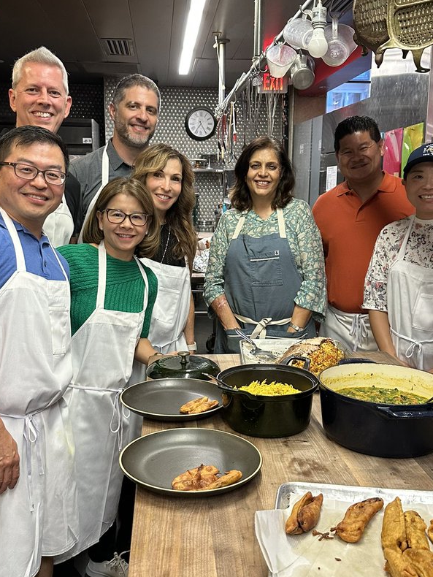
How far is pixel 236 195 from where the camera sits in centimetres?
302

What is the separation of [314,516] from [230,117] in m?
5.73

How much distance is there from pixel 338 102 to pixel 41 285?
23.0ft

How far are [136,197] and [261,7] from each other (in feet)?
9.01

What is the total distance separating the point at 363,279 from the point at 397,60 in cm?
240

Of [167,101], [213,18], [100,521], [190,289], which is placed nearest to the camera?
[100,521]

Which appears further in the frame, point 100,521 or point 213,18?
point 213,18

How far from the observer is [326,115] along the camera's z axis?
6785mm

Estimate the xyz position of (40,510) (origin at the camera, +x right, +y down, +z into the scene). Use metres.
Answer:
(-0.55, 0.70, 1.74)

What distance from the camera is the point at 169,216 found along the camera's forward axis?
8.86 ft

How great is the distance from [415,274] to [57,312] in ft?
5.06

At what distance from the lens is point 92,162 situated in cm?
282

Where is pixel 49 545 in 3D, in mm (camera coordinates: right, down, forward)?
(-558, 858, 1842)

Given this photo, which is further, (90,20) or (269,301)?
(90,20)

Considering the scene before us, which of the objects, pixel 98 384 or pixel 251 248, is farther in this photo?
pixel 251 248

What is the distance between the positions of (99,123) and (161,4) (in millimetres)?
4728

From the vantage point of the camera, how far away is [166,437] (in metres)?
1.48

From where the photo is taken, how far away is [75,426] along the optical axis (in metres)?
2.08

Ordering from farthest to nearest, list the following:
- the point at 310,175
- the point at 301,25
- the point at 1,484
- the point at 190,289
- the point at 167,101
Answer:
the point at 167,101
the point at 310,175
the point at 301,25
the point at 190,289
the point at 1,484

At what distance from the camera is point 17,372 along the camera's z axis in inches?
63.4

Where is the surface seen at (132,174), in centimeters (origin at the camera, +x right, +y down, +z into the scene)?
(-39, -53, 255)

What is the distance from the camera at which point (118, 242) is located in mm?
2124

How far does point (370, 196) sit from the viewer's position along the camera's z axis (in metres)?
3.14
